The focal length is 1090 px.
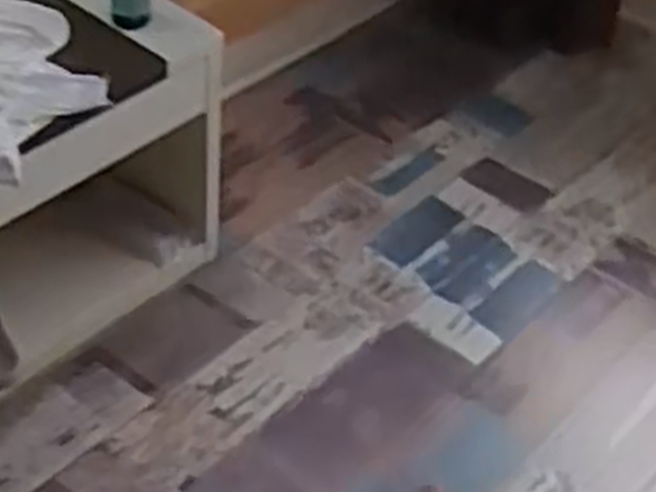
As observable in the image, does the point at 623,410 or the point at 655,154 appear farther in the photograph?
the point at 655,154

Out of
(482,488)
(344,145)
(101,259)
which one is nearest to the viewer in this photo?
(482,488)

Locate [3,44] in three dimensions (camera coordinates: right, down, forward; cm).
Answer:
(-43.5, -27.0, 145.6)

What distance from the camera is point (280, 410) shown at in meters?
1.72

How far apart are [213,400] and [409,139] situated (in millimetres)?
787

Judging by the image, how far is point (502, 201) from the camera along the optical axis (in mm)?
2089

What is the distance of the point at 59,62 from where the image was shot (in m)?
1.49

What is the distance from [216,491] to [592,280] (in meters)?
0.82

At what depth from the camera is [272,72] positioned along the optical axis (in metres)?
2.35

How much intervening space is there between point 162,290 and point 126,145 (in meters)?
0.35

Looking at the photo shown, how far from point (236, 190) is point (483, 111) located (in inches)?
21.17

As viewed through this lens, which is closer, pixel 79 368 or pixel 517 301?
pixel 79 368

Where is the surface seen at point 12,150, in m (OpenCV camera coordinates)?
(-0.388, -0.118, 1.334)

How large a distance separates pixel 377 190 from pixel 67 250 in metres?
0.63

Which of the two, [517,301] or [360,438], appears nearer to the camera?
[360,438]

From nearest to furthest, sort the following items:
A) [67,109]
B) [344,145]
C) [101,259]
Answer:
1. [67,109]
2. [101,259]
3. [344,145]

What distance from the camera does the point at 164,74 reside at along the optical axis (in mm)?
1591

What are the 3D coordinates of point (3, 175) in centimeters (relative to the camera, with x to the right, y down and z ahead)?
(-40.4, -8.8, 134.7)

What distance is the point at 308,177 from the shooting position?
211.5cm

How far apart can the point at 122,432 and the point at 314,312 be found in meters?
0.41

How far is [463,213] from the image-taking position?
2091 millimetres

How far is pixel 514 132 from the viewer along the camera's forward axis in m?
2.23

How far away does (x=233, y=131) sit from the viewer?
2.16 metres
